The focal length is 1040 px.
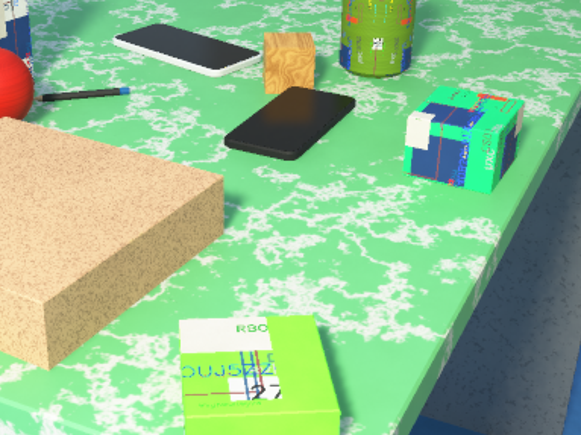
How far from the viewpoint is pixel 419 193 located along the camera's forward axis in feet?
2.609

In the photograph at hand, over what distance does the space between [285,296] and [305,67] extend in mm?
355

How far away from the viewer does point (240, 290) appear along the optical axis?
663 millimetres

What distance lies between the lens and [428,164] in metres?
0.808

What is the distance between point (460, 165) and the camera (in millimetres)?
797

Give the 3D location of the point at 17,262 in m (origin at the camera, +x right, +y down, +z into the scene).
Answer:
(-0.159, 0.026, 0.592)

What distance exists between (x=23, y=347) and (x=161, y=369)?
0.080m

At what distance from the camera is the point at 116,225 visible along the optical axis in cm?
63.7

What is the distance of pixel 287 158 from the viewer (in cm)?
83.6

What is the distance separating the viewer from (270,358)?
1.803 ft

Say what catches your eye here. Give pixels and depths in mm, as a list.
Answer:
- phone (290, 123): 886 mm
- jar (378, 6): 973 mm
- pencil (82, 94): 941 mm
- box (18, 235): 621 mm

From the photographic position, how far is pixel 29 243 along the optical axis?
613mm

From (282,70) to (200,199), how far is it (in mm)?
305

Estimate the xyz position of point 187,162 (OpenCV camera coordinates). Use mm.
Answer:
(-83, -44, 829)
